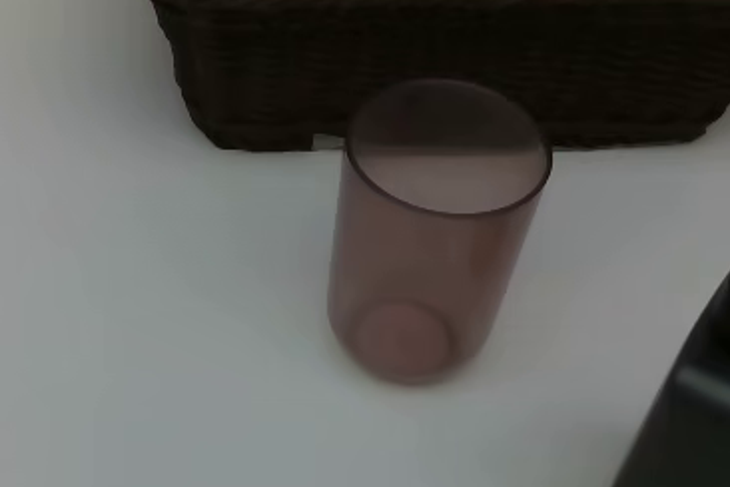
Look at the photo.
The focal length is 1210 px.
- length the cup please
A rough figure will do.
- 0.11 metres.
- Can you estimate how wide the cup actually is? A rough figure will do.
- 0.06 metres.
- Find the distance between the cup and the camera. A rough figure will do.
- 0.38 metres.
